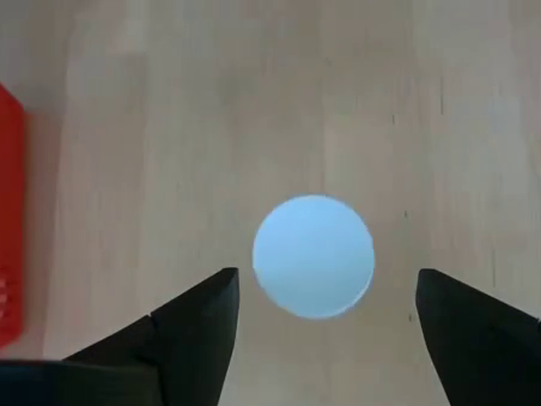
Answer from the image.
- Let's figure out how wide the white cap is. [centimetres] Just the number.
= 3.6
